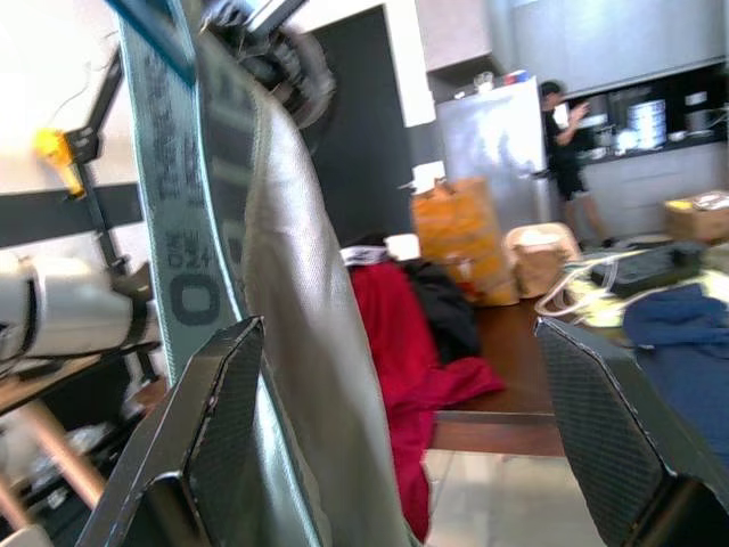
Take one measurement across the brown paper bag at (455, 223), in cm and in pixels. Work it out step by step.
True size ≈ 26.4 cm
Edge pixels: (444, 180), (478, 305)
Apparent size = √((478 - 444)² + (305 - 180)²) = 130 px
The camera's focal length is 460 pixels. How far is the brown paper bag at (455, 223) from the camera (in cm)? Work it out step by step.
Depth = focal length × true size / apparent size = 460 × 26.4 / 130 = 93.4 cm
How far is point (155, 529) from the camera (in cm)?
6.4
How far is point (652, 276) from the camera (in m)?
0.786
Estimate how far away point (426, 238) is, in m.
0.929
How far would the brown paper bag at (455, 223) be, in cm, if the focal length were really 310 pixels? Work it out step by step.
Depth = focal length × true size / apparent size = 310 × 26.4 / 130 = 63.0 cm
